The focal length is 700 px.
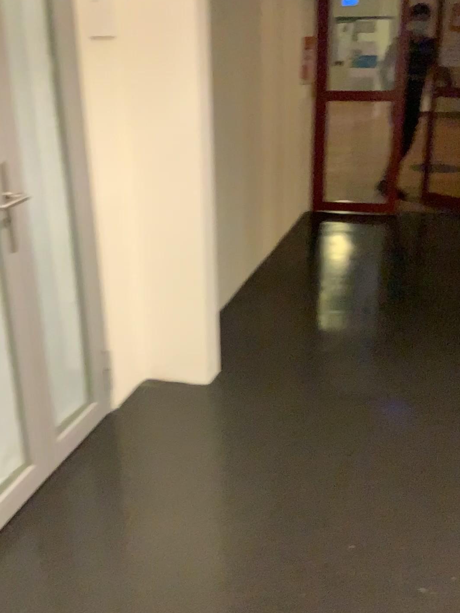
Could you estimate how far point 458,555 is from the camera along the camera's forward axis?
2116 mm

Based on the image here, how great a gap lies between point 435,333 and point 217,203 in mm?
1500

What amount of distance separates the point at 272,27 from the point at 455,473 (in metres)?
3.12

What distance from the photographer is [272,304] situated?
417 centimetres

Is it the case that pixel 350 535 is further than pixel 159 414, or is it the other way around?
pixel 159 414

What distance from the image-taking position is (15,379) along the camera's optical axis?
2386 mm

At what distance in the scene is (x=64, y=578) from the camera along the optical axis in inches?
82.1

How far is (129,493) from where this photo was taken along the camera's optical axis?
8.09ft

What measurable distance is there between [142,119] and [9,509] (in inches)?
61.0

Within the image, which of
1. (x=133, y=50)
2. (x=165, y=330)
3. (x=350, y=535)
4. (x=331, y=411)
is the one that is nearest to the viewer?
(x=350, y=535)

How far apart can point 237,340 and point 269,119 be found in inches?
65.9

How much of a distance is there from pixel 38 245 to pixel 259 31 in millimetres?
2476

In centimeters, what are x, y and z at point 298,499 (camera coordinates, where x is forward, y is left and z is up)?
(239, -24, -67)

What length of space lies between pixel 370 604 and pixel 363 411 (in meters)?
1.08

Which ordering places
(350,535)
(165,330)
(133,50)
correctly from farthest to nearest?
(165,330)
(133,50)
(350,535)

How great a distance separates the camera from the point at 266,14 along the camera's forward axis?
4.30 meters

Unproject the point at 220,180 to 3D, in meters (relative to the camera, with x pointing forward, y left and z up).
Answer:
(3.12, 0.04, 0.56)

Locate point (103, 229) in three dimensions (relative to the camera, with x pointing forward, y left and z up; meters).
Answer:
(2.80, 0.50, 0.31)

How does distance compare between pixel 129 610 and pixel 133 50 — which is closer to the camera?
pixel 129 610

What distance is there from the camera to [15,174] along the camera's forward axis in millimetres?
2167

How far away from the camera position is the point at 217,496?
2430 mm

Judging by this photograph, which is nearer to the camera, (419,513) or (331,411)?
(419,513)

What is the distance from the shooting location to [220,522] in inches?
90.5
